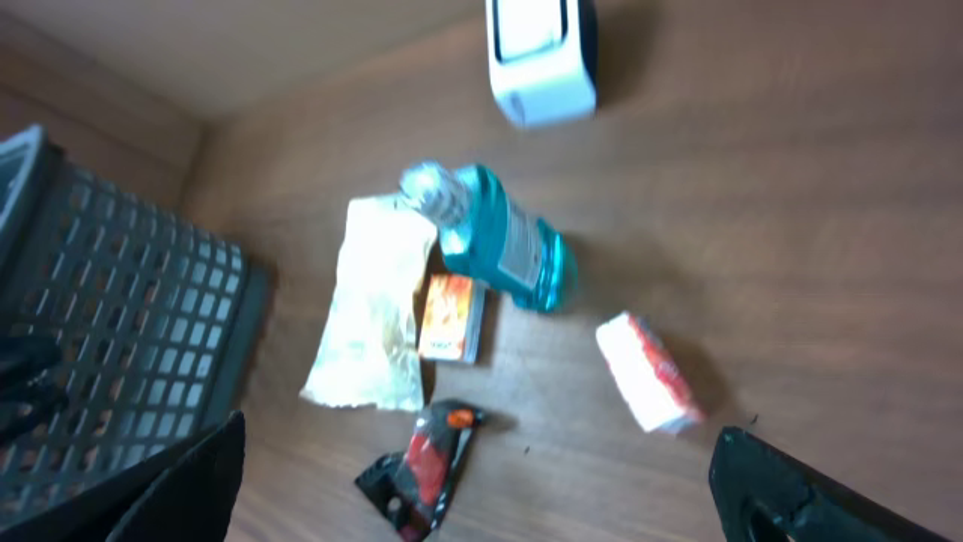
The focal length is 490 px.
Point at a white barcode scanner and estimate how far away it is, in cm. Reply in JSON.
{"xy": [543, 30], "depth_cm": 41.5}
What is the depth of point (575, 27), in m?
0.40
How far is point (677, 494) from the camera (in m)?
0.31
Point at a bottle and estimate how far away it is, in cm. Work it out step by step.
Pixel: (503, 247)
Opposite edges: (453, 272), (515, 204)
Size in the image = √((515 - 453)² + (272 - 204)²) = 92 px
True size ≈ 6.2 cm
Distance = focal length · true size / size in the image = 490 · 6.2 / 92 = 33.0 cm
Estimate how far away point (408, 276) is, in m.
0.48
